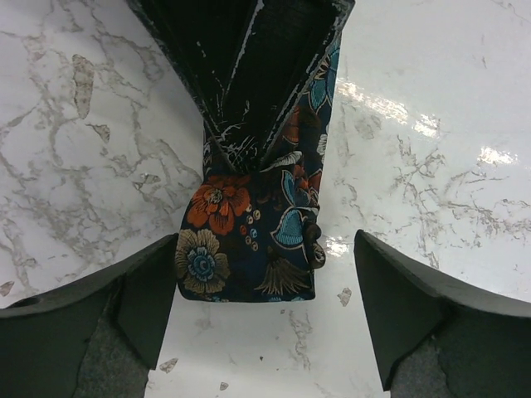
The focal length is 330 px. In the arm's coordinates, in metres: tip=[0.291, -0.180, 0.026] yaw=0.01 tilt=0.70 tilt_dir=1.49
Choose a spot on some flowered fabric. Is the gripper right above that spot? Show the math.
Flowered fabric: pixel (250, 249)
Where the gripper would land: (266, 240)
Offset right in the image: about -0.008 m
Offset up in the image: about 0.009 m, after correcting for the viewing angle (in raw pixels, the point is below the landing spot)
Image right, in the arm's axes = (cos(yaw), sin(yaw)) = (cos(0.01), sin(0.01)) = (1.000, 0.010)
Image up, in the arm's axes = (-sin(yaw), cos(yaw)) = (-0.010, 1.000)
Move = offset right * image right + offset up * image up = -0.008 * (1.000, 0.010) + 0.009 * (-0.010, 1.000) = (-0.008, 0.009) m
Goal = tip + move = (0.291, -0.180) + (-0.008, 0.009) = (0.283, -0.171) m
Distance to move = sqrt((-0.008)^2 + 0.009^2) = 0.012 m
Lined up (within 0.02 m)? 0.012 < 0.02, so yes
